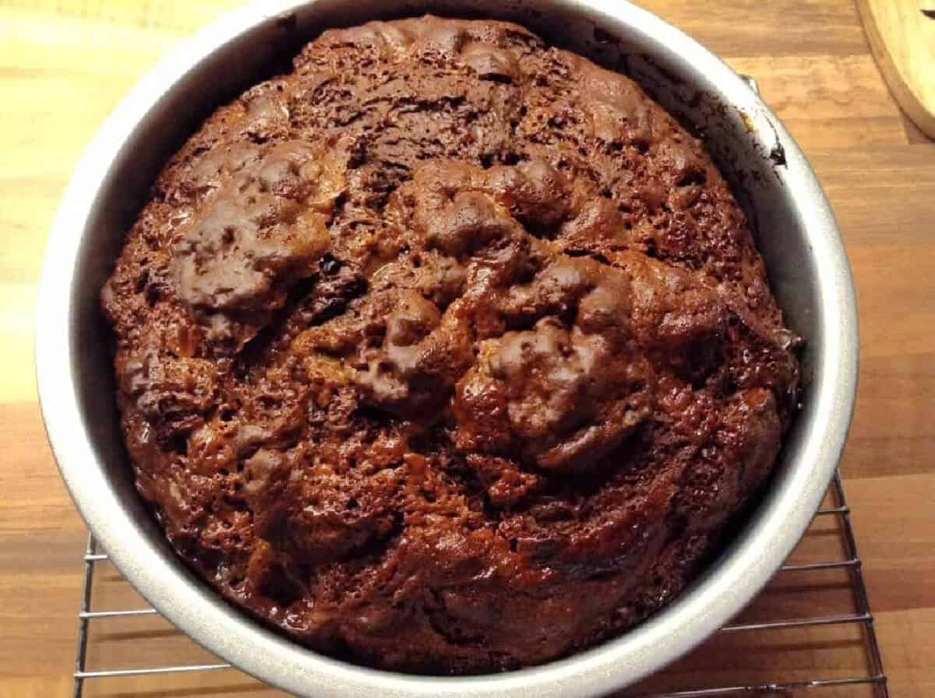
The chocolate cake seen at (448, 349) and the spot at (460, 559) sit about 2.4 inches from each other.
The chocolate cake is at a depth of 14.5 inches.
From the spot at (201, 407) to the spot at (101, 237) it is 3.1 inches.
The camera sees the spot at (460, 559) at a depth of 14.6 inches.
The picture puts the spot at (101, 237) at a depth of 16.7 inches.
